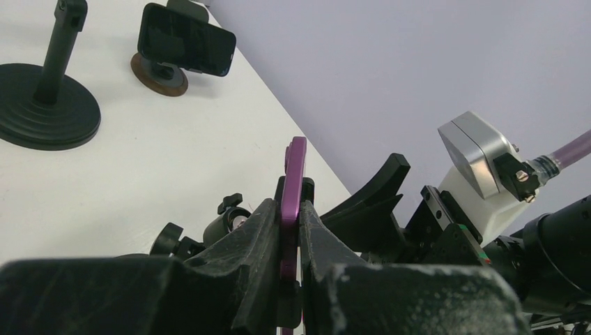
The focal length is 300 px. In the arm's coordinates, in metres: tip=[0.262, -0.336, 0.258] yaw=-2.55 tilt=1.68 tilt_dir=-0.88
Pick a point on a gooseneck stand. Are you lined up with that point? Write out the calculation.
Gooseneck stand: pixel (50, 111)
Going straight down, the gripper lands: below the picture
Error right in the picture ≈ -0.166 m
Error up in the picture ≈ 0.185 m
Picture right, in the arm's axes = (cos(yaw), sin(yaw)) = (cos(-2.55), sin(-2.55)) = (-0.830, -0.558)
Picture up, in the arm's axes = (-sin(yaw), cos(yaw)) = (0.558, -0.830)
Move = error right × picture right + error up × picture up = -0.166 × (-0.830, -0.558) + 0.185 × (0.558, -0.830) = (0.241, -0.061) m
Target = tip + move = (0.262, -0.336) + (0.241, -0.061) = (0.503, -0.397) m
Distance to move = √(0.241² + (-0.061)²) = 0.249 m
Lined up (within 0.02 m)? 0.249 ≥ 0.02, so no
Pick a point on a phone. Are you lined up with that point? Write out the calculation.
Phone: pixel (181, 41)
Going straight down, the gripper lands: below the picture
Error right in the picture ≈ -0.102 m
Error up in the picture ≈ 0.353 m
Picture right, in the arm's axes = (cos(yaw), sin(yaw)) = (cos(-2.55), sin(-2.55)) = (-0.830, -0.558)
Picture up, in the arm's axes = (-sin(yaw), cos(yaw)) = (0.558, -0.830)
Move = error right × picture right + error up × picture up = -0.102 × (-0.830, -0.558) + 0.353 × (0.558, -0.830) = (0.282, -0.236) m
Target = tip + move = (0.262, -0.336) + (0.282, -0.236) = (0.544, -0.572) m
Distance to move = √(0.282² + (-0.236)²) = 0.368 m
Lined up (within 0.02 m)? 0.368 ≥ 0.02, so no
